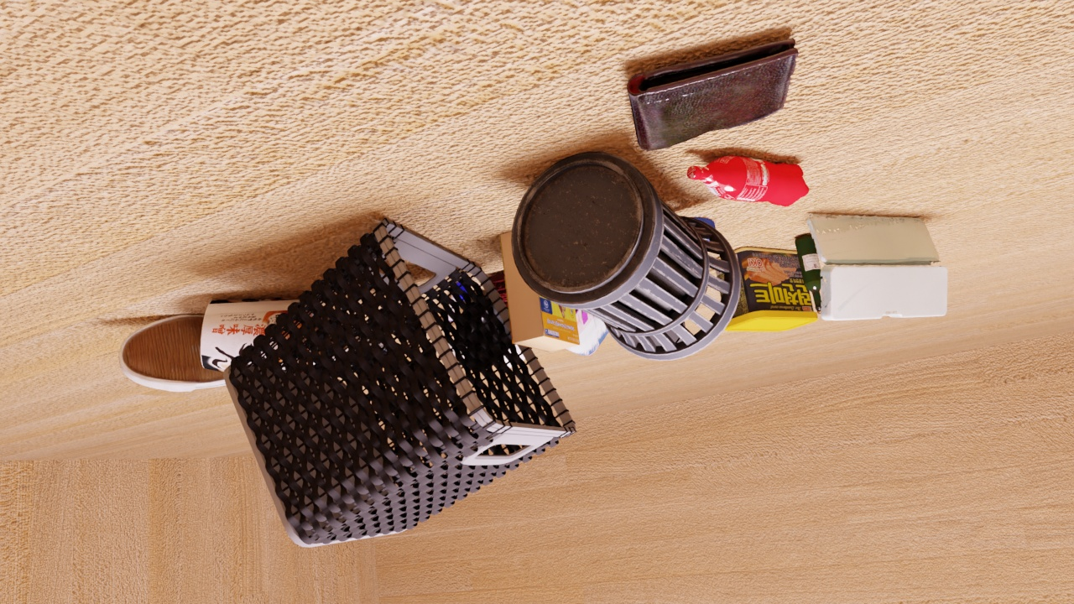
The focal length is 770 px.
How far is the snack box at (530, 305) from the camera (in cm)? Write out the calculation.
Edges: (509, 232), (523, 346)
Actual span ≈ 13.1 cm
Span in the image = sqrt((523 - 509)^2 + (346 - 232)^2) = 115 px
Depth = focal length * actual span / span in the image = 770 * 13.1 / 115 = 87.7 cm
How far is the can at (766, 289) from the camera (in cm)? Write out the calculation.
Edges: (732, 318), (817, 318)
Actual span ≈ 11.9 cm
Span in the image = 817 - 732 = 85 px
Depth = focal length * actual span / span in the image = 770 * 11.9 / 85 = 107.8 cm
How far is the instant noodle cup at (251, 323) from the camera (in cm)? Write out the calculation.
Edges: (205, 368), (278, 300)
Actual span ≈ 12.8 cm
Span in the image = sqrt((278 - 205)^2 + (368 - 300)^2) = 100 px
Depth = focal length * actual span / span in the image = 770 * 12.8 / 100 = 98.6 cm
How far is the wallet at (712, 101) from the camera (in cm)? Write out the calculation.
Edges: (631, 113), (793, 72)
Actual span ≈ 12.7 cm
Span in the image = sqrt((793 - 631)^2 + (113 - 72)^2) = 167 px
Depth = focal length * actual span / span in the image = 770 * 12.7 / 167 = 58.6 cm
